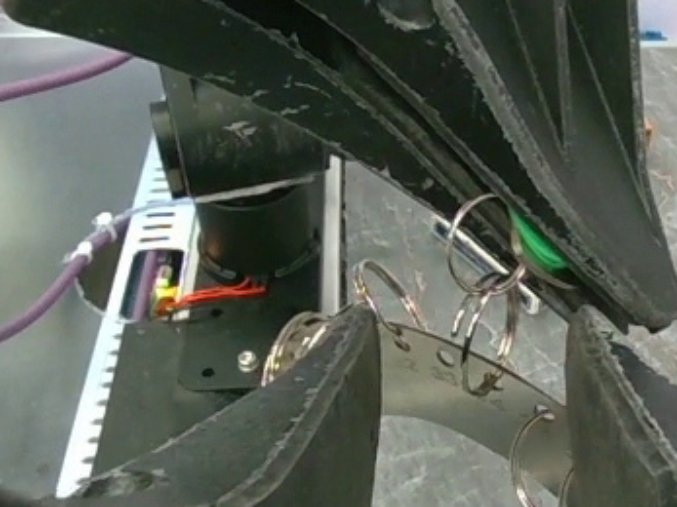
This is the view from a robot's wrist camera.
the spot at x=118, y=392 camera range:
45.0 centimeters
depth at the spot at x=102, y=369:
46.3 centimeters
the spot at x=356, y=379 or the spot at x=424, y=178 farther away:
the spot at x=424, y=178
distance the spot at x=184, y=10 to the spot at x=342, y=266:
38.6 centimeters
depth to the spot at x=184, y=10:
12.4 centimeters
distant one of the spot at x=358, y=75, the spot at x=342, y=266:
the spot at x=342, y=266
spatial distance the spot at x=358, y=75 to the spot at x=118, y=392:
34.9 centimeters
